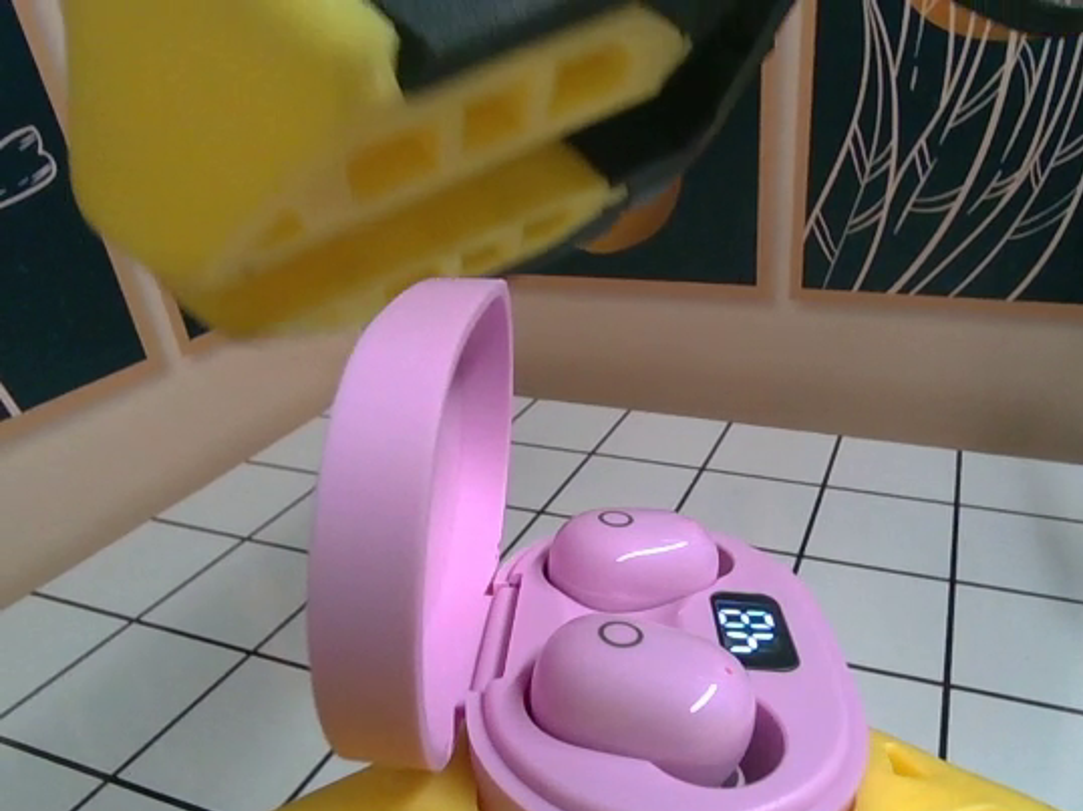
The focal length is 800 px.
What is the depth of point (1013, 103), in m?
0.599
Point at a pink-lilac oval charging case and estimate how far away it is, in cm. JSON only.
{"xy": [449, 644], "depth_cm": 8.3}
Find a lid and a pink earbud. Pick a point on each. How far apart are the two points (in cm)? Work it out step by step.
Lid: pixel (409, 512), depth ≈ 6.0 cm
Pink earbud: pixel (637, 689), depth ≈ 6.9 cm
Difference across the image ≈ 2.3 cm
Depth difference = 6.9 - 6.0 = 0.9 cm
Total distance = √(difference across the image² + depth difference²) = √(2.3² + 0.9²) = 2.5 cm
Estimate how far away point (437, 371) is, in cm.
6.4
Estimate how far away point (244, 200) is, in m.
0.076
